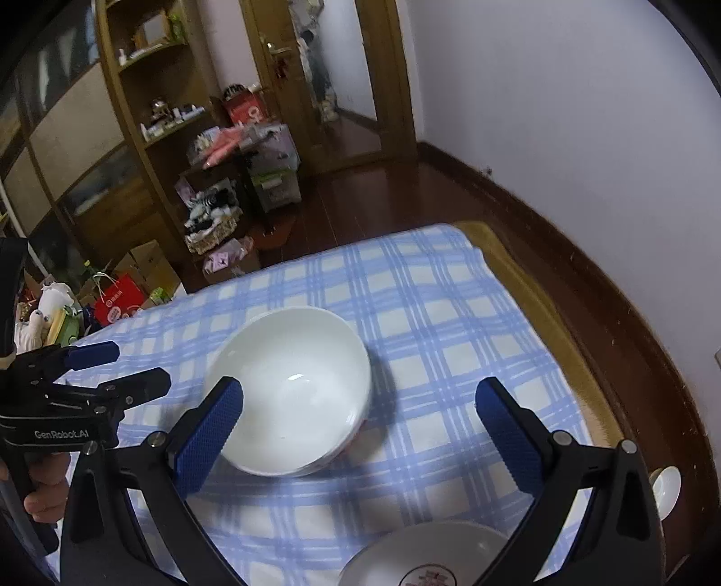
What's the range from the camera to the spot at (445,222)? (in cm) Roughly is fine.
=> The depth is 118 cm.
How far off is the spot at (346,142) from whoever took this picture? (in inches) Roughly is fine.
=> Its depth is about 68 in.
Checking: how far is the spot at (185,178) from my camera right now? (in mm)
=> The camera is 1157 mm from the spot at (185,178).
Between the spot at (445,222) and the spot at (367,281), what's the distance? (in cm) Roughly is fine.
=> About 100 cm apart.
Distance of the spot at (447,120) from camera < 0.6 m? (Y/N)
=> N.
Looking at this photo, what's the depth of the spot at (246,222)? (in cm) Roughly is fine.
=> It's about 133 cm away.
